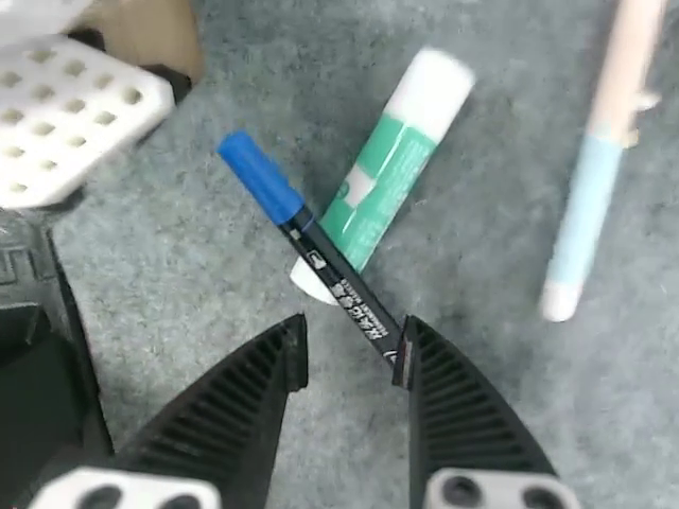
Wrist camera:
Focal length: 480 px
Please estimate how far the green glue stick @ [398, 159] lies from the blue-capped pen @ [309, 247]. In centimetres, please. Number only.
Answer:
3.8
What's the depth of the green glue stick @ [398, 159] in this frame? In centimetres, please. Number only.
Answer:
14.4
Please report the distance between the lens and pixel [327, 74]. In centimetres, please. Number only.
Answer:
15.4
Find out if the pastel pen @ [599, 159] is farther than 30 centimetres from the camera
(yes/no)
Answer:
no
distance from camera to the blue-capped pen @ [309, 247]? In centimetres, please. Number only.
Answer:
14.0
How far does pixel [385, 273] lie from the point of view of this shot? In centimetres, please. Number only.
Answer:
16.8
